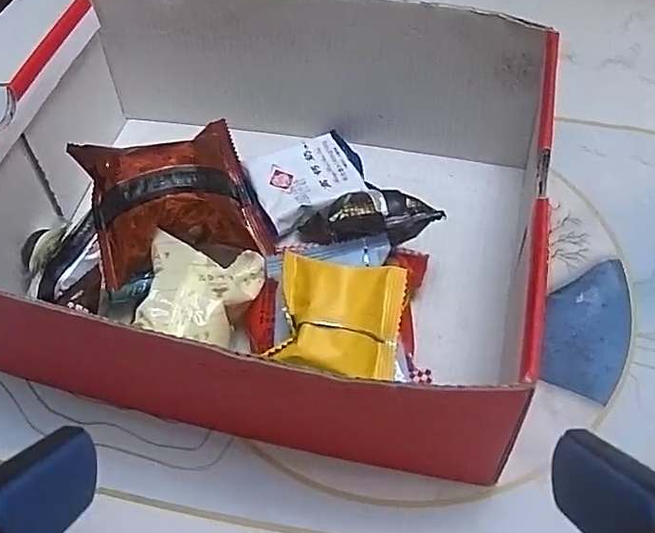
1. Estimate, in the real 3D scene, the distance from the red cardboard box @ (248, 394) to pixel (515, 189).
22.8 cm
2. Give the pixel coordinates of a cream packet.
(196, 294)
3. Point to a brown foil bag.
(177, 204)
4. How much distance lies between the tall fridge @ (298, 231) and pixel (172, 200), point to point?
I can't find the tall fridge in this picture.
